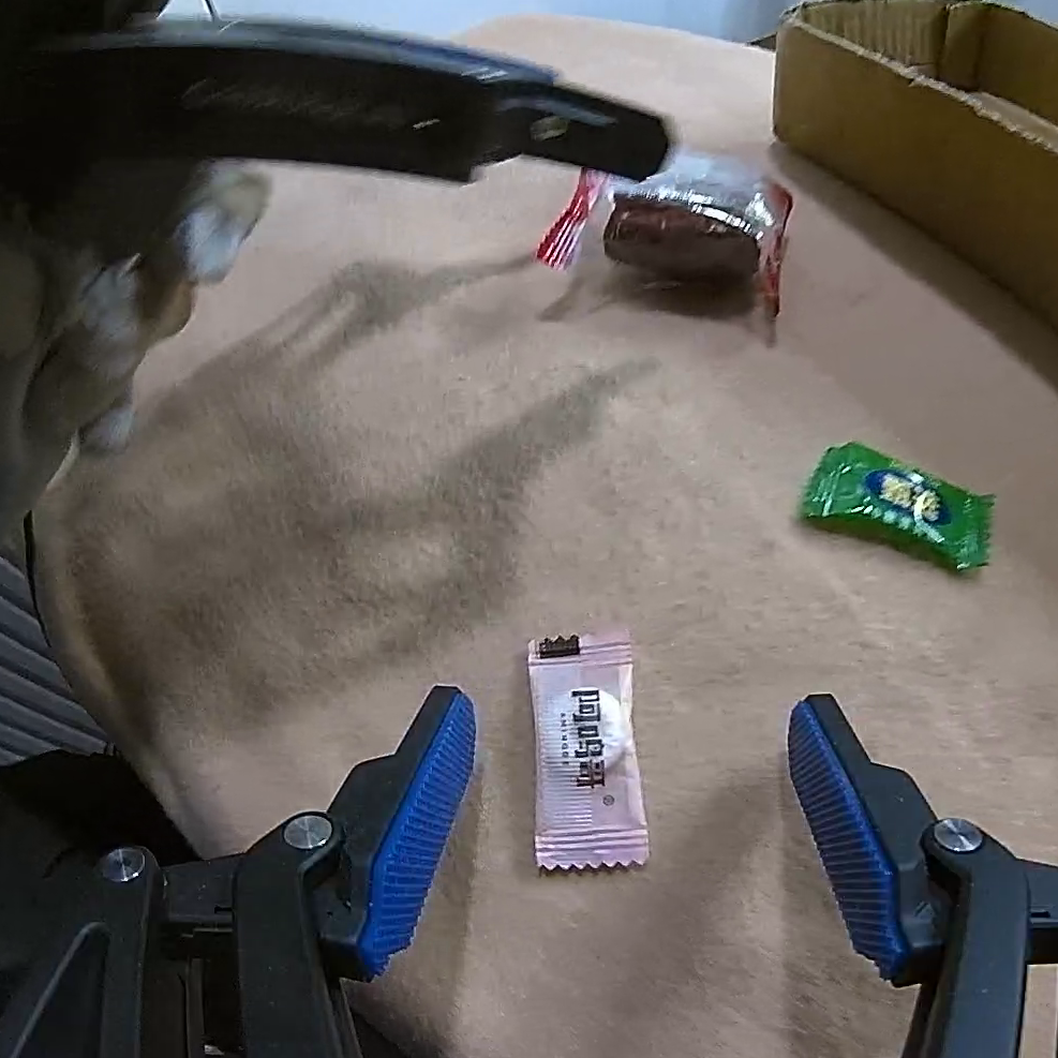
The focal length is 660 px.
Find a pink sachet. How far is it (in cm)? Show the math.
Position in the image: (585, 755)
Edges: (535, 755), (635, 750)
Size in pixels = sqrt((635 - 535)**2 + (755 - 750)**2) = 100 px
Real size ~ 2.0 cm
Distance = focal length * real size / size in pixels = 660 * 2.0 / 100 = 13.2 cm
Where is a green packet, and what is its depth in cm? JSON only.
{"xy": [896, 503], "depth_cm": 14.7}
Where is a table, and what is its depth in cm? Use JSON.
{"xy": [355, 524], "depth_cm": 16.5}
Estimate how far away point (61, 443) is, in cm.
12.2
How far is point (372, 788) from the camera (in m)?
0.088
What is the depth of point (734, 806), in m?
0.124
